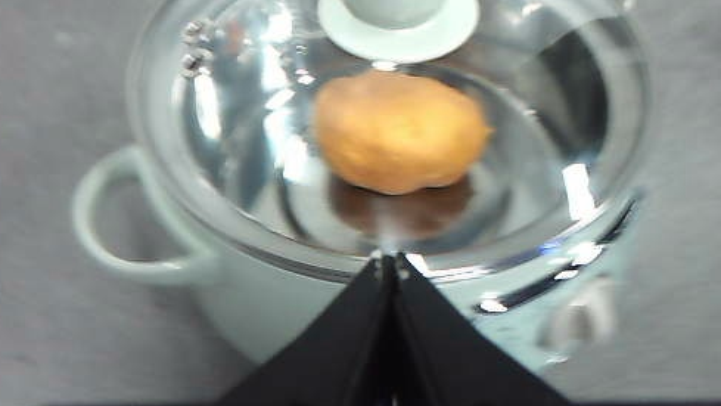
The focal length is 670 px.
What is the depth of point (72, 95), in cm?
49.7
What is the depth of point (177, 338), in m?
0.37
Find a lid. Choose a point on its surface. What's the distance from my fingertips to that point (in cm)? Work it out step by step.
Where the fingertips would meet: pixel (389, 275), depth ≈ 13.3 cm
Lid: pixel (233, 61), depth ≈ 36.0 cm
Forward = object depth − fingertip depth = 36.0 − 13.3 = 22.7 cm
Right of the fingertips ≈ -8.4 cm
Down from the fingertips ≈ -6.9 cm
Straight-line distance = √(forward² + right² + down²) = √(22.7² + (-8.4)² + (-6.9)²) = 25.2 cm
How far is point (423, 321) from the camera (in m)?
0.10
